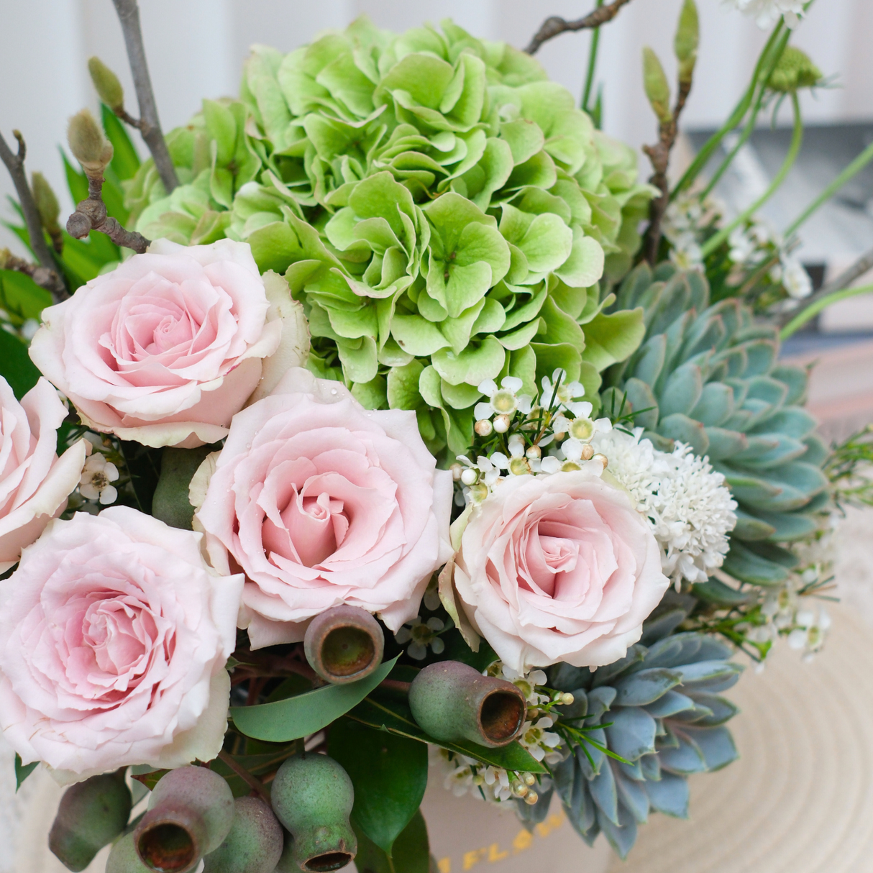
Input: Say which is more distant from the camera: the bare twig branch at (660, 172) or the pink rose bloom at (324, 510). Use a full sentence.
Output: In this photo, of the bare twig branch at (660, 172) and the pink rose bloom at (324, 510), the more distant one is the bare twig branch.
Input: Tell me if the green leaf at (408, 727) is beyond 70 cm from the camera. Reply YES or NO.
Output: NO
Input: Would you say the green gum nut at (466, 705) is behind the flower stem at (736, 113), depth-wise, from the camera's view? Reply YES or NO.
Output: NO
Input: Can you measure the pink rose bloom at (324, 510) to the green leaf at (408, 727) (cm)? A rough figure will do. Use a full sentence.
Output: The real-world distance between the pink rose bloom at (324, 510) and the green leaf at (408, 727) is approximately 6 cm.
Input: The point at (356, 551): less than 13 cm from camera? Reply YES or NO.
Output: NO
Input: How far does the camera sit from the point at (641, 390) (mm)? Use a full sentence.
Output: In camera coordinates, the point at (641, 390) has a depth of 364 mm.
